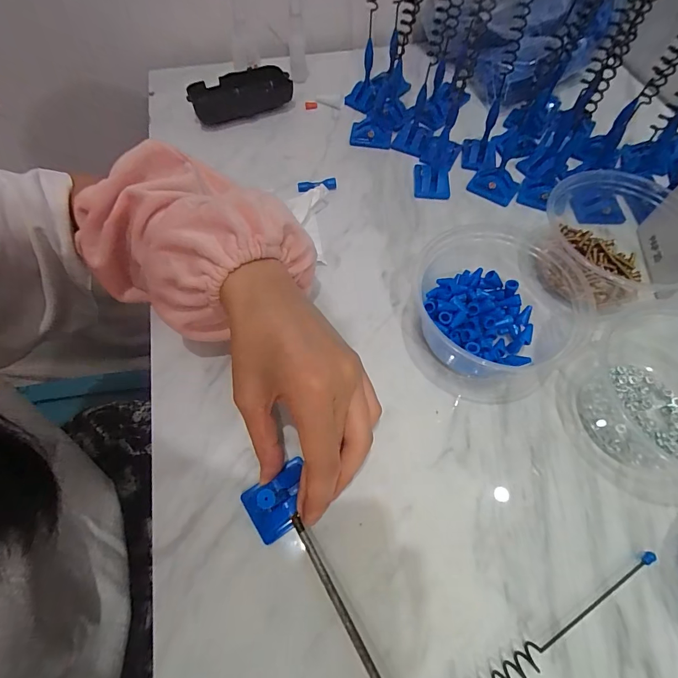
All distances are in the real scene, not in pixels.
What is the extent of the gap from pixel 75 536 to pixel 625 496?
1.346ft

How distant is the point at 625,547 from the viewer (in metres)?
0.228

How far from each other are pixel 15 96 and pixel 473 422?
2.179 ft

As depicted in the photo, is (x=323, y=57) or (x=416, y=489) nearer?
(x=416, y=489)

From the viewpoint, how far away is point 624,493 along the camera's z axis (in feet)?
0.802

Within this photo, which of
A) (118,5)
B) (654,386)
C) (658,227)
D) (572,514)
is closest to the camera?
(572,514)

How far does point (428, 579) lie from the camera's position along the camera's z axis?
22.0cm

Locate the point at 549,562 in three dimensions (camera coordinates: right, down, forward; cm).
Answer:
(12.6, 13.4, 22.5)

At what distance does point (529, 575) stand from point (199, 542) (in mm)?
198

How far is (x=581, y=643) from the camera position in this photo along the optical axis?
0.207 meters

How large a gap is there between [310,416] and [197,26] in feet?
2.263

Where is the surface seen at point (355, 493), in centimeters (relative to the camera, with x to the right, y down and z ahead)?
(1.1, 10.0, 24.3)

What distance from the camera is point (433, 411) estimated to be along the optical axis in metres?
0.268

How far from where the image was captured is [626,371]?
0.275 m

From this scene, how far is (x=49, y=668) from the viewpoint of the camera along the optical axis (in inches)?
10.26

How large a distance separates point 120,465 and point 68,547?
14.7 cm

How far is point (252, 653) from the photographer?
20.4cm

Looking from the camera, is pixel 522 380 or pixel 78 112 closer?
pixel 522 380

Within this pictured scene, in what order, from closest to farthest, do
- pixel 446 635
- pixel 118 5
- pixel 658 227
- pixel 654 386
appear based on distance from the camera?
pixel 446 635, pixel 654 386, pixel 658 227, pixel 118 5

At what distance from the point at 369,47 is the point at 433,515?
1.448 ft

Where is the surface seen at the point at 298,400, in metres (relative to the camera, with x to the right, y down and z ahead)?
(-0.020, 0.031, 0.189)

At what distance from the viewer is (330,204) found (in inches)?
14.23

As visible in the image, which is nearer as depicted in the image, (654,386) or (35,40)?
(654,386)
